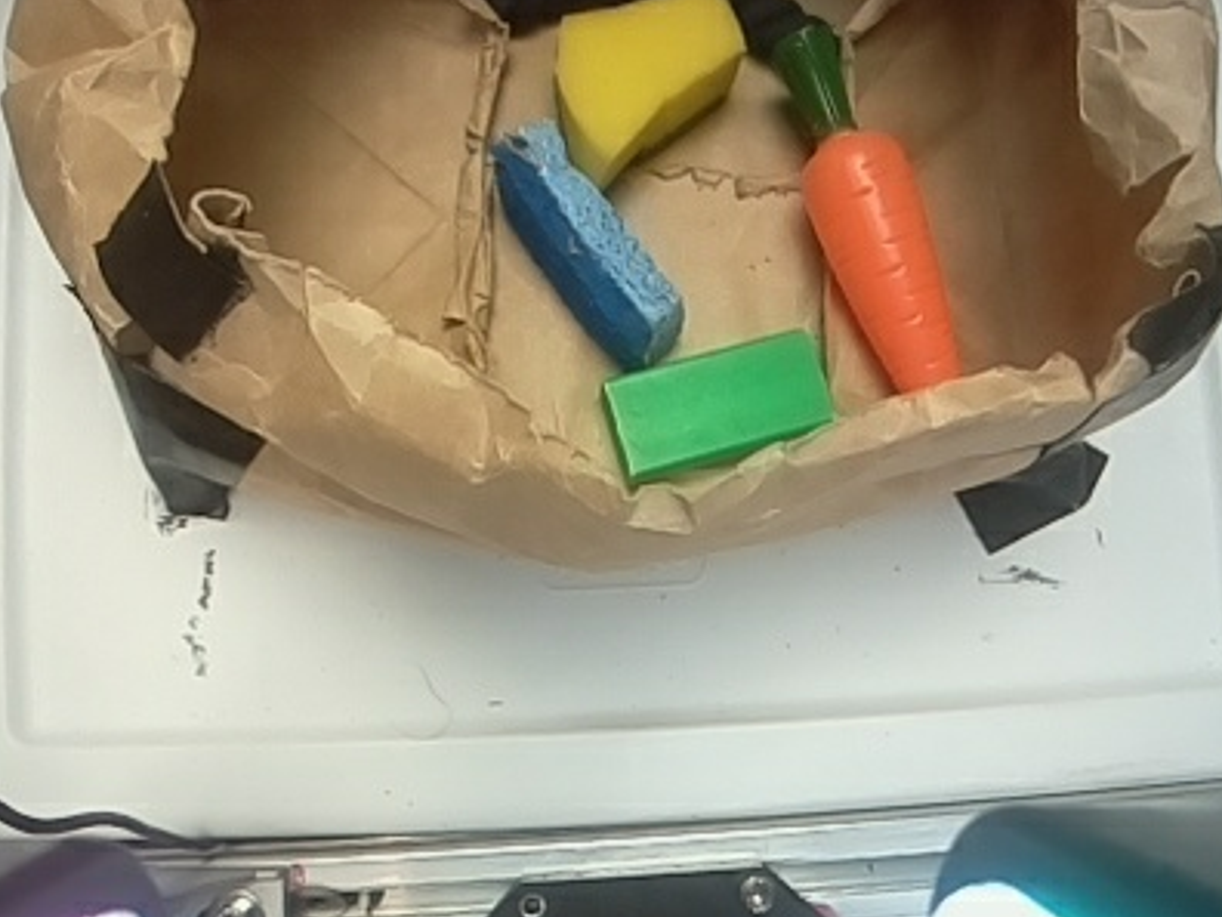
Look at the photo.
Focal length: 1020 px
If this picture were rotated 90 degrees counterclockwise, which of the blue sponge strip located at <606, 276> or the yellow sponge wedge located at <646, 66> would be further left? The yellow sponge wedge.
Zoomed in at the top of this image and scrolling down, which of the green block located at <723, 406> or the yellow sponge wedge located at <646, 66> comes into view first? The yellow sponge wedge.
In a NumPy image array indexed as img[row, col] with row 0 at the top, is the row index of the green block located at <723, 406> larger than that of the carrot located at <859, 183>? Yes.
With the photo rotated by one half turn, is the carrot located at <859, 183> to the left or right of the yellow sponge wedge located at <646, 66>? Left.
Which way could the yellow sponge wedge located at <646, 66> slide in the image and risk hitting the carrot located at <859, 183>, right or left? Right.
